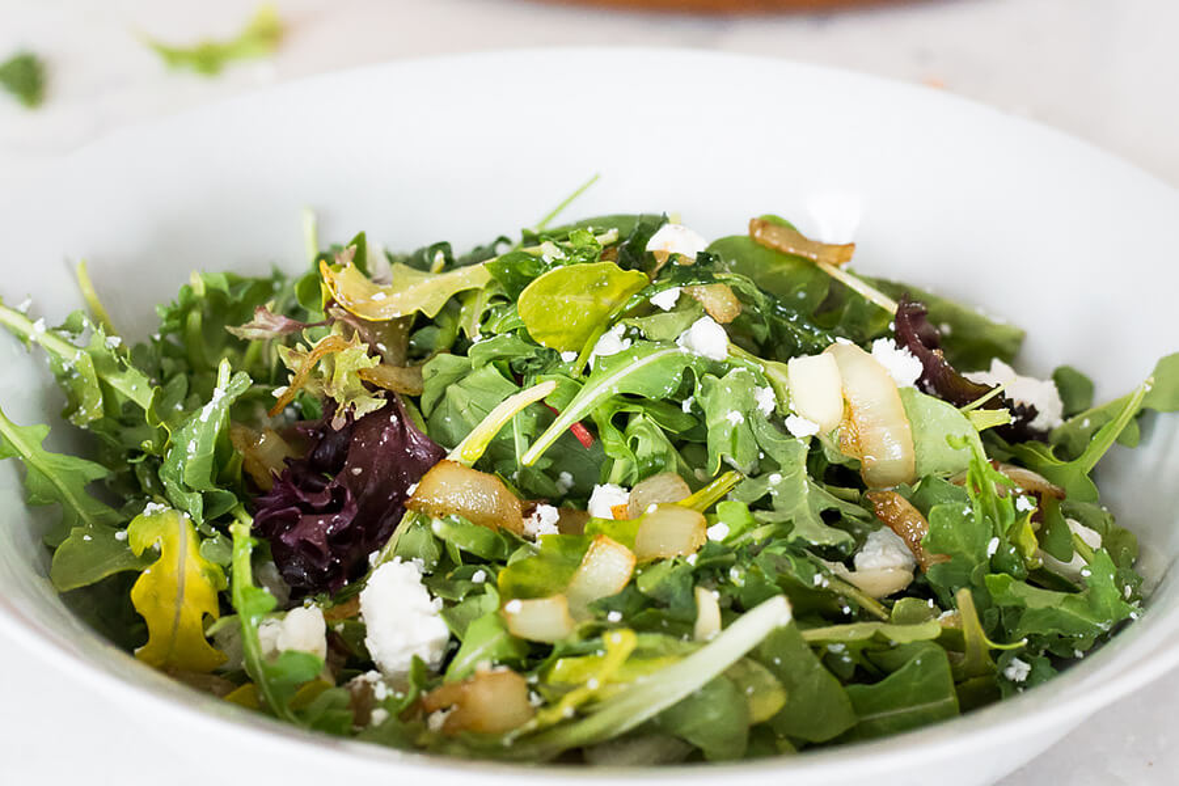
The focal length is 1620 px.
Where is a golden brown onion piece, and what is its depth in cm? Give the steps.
Pixel: (467, 497)
Opposite edges: (418, 484), (523, 512)
Span in pixels = sqrt((523 - 418)^2 + (512 - 484)^2) = 109 px
Physical span: about 2.2 cm
Depth = focal length * physical span / span in pixels = 1620 * 2.2 / 109 = 32.7 cm
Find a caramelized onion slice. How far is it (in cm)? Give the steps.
Pixel: (874, 419)
Opposite edges: (849, 343), (895, 485)
Span in pixels = sqrt((895 - 849)^2 + (485 - 343)^2) = 149 px
Physical span: about 3.0 cm
Depth = focal length * physical span / span in pixels = 1620 * 3.0 / 149 = 32.6 cm
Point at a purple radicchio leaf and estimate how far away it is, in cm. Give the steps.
Pixel: (342, 501)
Opposite edges: (280, 574), (409, 417)
Span in pixels = sqrt((409 - 280)^2 + (574 - 417)^2) = 203 px
Physical span: about 4.3 cm
Depth = focal length * physical span / span in pixels = 1620 * 4.3 / 203 = 34.3 cm
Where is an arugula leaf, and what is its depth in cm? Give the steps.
Pixel: (250, 617)
Opposite edges: (229, 525), (298, 725)
Span in pixels = sqrt((298 - 229)^2 + (725 - 525)^2) = 212 px
Physical span: about 3.9 cm
Depth = focal length * physical span / span in pixels = 1620 * 3.9 / 212 = 29.8 cm
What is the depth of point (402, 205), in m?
0.444
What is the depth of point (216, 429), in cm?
33.6
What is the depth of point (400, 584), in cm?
30.6
